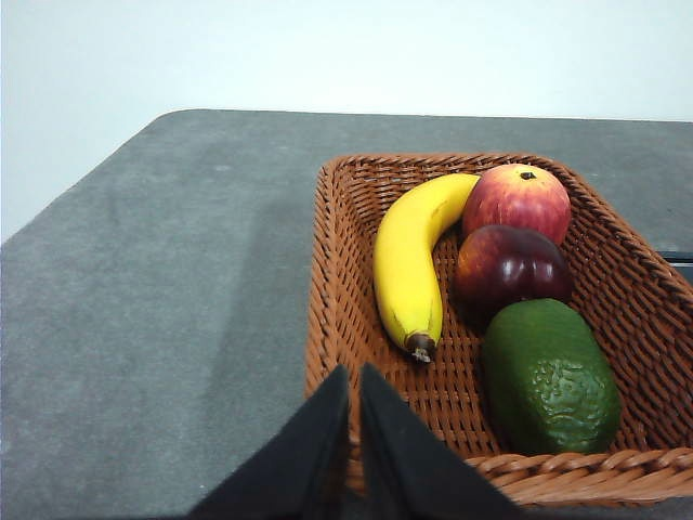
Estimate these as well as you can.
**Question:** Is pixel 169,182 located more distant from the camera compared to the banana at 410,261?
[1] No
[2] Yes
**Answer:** 2

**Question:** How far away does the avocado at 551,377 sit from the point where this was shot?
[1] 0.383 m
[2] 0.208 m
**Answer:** 2

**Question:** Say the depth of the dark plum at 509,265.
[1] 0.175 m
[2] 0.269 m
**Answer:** 2

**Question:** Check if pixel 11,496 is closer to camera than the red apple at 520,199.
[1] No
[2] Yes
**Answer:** 2

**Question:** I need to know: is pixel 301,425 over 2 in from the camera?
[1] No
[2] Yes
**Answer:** 2

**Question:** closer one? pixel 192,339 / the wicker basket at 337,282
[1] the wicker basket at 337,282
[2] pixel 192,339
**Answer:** 1

